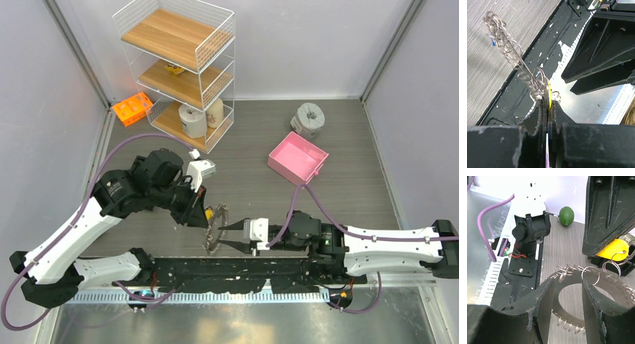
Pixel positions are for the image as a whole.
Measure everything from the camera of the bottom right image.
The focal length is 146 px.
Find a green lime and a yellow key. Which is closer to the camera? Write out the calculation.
Green lime: at (566, 215), depth ≈ 58.5 cm
Yellow key: at (615, 248), depth ≈ 14.9 cm
Compare the depths: 14.9 < 58.5
Answer: yellow key
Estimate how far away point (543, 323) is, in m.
0.098
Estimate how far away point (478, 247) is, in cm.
42.1
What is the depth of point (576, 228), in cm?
63.7
